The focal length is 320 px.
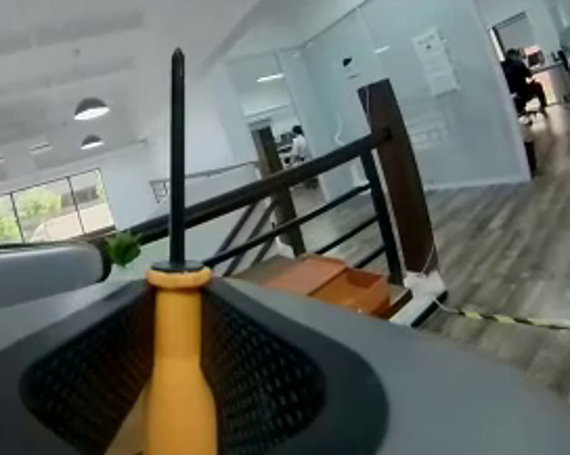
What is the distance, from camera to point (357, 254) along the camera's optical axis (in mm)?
3075

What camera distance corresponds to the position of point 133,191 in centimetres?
633.6

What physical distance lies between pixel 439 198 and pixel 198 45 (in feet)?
10.686

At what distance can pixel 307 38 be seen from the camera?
14.493ft

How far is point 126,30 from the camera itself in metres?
3.788

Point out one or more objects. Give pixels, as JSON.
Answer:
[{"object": "screwdriver", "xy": [179, 405]}]

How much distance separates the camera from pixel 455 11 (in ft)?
9.323

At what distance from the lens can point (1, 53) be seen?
2755 mm

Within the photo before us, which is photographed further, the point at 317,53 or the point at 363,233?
the point at 317,53

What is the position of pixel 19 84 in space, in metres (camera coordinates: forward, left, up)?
(3.716, 4.412, 2.206)

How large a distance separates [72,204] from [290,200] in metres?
5.054

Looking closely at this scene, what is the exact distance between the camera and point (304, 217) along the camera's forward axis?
1.546 metres

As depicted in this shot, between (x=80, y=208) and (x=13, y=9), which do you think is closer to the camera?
(x=13, y=9)

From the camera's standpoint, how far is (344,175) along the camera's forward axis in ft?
15.915

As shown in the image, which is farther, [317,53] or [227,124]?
[317,53]

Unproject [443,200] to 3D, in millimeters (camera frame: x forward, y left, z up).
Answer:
(3652, -1777, 232)

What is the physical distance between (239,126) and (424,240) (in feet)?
9.316

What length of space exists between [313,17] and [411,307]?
4105 mm
